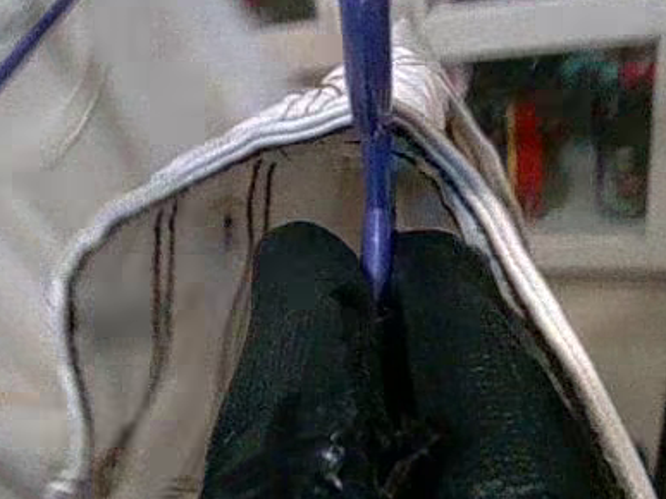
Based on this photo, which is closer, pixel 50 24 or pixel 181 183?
pixel 181 183

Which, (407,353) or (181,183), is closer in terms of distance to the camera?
(407,353)

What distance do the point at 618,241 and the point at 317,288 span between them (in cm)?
102.5

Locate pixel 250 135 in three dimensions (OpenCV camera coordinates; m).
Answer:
(-0.013, -0.018, 0.107)

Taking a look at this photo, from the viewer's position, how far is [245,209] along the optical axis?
125 mm

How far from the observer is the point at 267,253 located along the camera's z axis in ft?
0.282

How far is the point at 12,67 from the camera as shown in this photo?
372 mm

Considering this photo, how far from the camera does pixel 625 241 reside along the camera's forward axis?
1009 mm

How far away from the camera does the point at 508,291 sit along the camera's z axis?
94 millimetres

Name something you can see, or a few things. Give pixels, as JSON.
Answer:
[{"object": "purple hanger", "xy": [360, 9]}]

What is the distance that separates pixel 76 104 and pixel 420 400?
37.2cm

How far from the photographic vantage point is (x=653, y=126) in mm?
840

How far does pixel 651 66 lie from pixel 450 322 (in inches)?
33.60

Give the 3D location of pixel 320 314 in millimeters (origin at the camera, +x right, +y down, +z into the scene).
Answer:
(-1, 6, 71)

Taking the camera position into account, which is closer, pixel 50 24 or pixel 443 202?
pixel 443 202

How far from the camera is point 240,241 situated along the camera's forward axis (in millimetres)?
128

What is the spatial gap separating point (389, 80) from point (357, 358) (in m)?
0.039

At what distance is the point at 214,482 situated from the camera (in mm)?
63
